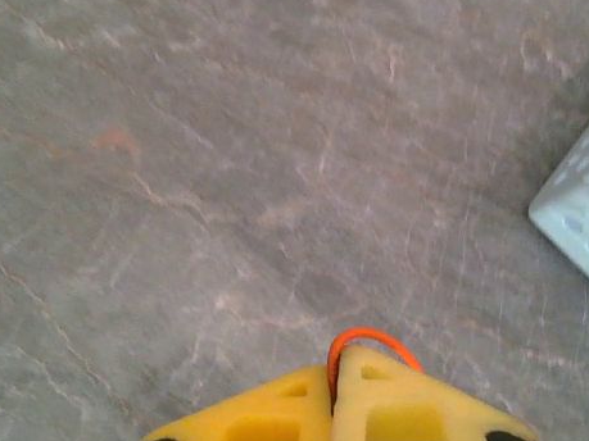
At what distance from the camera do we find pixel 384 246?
0.22 metres

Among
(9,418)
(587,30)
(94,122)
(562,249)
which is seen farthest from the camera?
(587,30)

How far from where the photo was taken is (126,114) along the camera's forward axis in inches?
8.55

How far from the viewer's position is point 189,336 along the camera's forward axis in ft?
0.64

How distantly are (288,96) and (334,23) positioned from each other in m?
0.05

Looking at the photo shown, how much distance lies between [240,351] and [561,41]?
0.25 m

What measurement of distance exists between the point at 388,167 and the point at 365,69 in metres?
0.05

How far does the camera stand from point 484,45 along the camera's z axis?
0.27 metres

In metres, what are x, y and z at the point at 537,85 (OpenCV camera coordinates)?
(0.136, -0.076, 0.270)

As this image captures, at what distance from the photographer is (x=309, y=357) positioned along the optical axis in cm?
20.3

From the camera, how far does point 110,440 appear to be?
0.596 feet

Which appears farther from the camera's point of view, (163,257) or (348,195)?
(348,195)

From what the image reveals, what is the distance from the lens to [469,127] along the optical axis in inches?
9.91

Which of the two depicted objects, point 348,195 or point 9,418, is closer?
point 9,418

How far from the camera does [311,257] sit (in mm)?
215

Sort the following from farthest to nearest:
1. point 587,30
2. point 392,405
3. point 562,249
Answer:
point 587,30
point 562,249
point 392,405

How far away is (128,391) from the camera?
187mm

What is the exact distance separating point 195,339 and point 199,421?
12.8 centimetres

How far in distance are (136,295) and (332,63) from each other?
141 mm

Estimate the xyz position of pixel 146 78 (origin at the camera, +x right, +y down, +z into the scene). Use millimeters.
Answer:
(-65, -63, 224)

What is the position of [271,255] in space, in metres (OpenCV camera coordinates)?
(-0.009, 0.014, 0.212)

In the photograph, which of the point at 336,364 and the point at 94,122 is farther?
the point at 94,122

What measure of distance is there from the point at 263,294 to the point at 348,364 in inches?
4.81
